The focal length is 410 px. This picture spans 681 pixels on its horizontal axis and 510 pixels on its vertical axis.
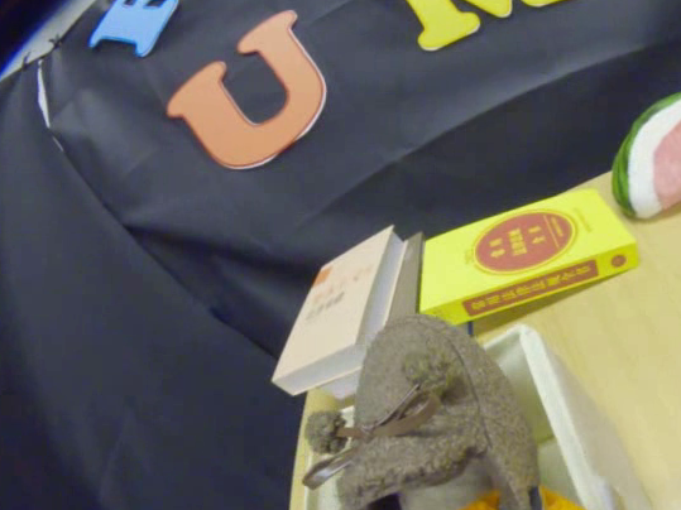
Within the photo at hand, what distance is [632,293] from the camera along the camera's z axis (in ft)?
1.157

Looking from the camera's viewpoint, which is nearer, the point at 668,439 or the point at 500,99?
the point at 668,439

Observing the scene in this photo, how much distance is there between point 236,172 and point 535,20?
665 millimetres

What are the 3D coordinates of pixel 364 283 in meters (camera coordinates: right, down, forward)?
(0.034, 0.044, 0.563)

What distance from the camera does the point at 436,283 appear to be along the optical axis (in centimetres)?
49.9

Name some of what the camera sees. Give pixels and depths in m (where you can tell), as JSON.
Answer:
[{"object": "white storage box", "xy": [576, 429]}, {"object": "yellow book", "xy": [527, 253], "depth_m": 0.445}, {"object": "fuzzy brown shoe", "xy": [437, 419]}, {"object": "pale book", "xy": [344, 311], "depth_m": 0.532}]

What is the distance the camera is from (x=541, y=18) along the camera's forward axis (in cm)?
56.0

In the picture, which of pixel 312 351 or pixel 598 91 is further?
pixel 598 91

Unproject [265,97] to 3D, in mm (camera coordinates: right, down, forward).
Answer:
(-192, -358, 770)

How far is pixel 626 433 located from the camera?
0.238 m

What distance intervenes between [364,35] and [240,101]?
28.3 cm

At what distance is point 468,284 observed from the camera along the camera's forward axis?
0.460 meters

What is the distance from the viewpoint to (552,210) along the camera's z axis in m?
0.493

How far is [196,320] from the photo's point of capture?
0.975m

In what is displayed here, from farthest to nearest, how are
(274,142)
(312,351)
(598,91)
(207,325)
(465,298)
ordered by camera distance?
(207,325) > (274,142) > (598,91) > (312,351) > (465,298)

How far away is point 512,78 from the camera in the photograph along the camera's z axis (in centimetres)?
63.3

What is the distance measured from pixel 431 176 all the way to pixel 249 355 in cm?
67.2

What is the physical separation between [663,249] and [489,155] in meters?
0.416
